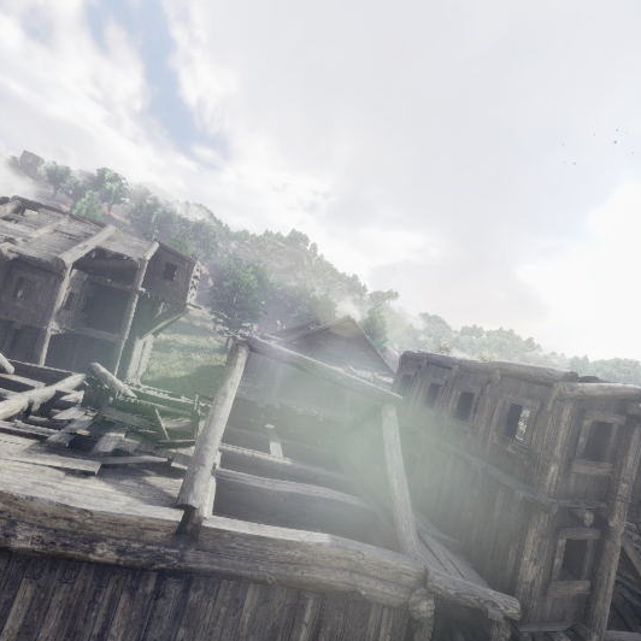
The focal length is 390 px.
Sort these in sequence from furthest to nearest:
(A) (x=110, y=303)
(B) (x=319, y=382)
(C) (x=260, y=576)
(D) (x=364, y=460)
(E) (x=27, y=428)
1. (B) (x=319, y=382)
2. (A) (x=110, y=303)
3. (D) (x=364, y=460)
4. (E) (x=27, y=428)
5. (C) (x=260, y=576)

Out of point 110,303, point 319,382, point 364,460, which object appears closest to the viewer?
point 364,460

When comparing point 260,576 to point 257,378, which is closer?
point 260,576

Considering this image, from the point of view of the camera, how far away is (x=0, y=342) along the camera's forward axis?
19165 mm

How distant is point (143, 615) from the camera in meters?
6.20

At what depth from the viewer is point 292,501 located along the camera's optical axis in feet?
29.4

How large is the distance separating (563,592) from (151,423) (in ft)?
34.6

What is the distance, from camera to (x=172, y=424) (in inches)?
407

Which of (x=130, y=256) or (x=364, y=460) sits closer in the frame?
(x=364, y=460)

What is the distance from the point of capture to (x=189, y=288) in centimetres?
2444

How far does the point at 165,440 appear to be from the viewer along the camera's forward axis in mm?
9130

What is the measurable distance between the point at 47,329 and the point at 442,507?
1817cm

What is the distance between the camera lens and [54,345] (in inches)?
888

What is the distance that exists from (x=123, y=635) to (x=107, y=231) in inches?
819

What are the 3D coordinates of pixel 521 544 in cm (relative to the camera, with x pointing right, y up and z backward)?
(469, -524, -844)

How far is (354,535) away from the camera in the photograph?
938cm

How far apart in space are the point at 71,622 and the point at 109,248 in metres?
18.6

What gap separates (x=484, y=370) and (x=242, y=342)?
737cm

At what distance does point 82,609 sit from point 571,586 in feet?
32.9

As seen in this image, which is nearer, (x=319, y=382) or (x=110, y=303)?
(x=110, y=303)

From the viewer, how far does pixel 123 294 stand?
23.5m

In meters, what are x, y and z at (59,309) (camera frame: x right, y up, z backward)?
(-12.21, 0.44, -19.08)

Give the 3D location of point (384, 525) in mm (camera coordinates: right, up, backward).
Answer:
(1517, -4802, -8637)
